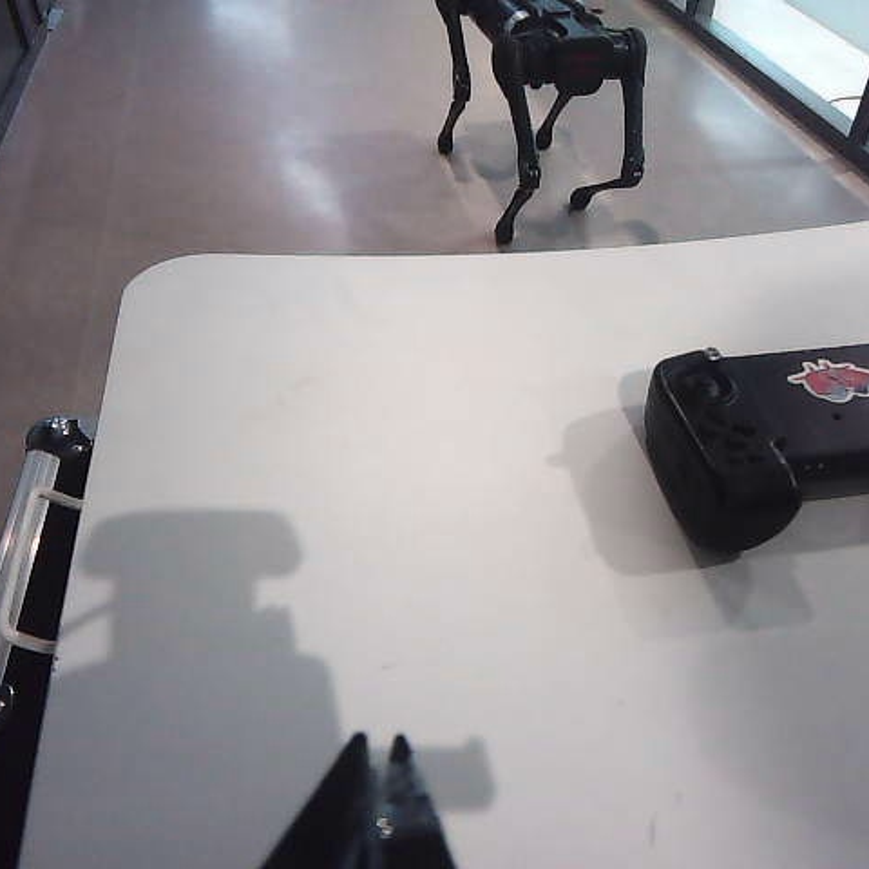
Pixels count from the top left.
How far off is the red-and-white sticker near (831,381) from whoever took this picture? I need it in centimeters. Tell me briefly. Roughly 42.2 cm.
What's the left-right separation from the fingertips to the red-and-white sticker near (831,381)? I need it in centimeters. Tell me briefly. Probably 19.8 cm right.
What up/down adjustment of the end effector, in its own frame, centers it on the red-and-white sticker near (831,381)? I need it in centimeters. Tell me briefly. Shift 10.0 cm down.
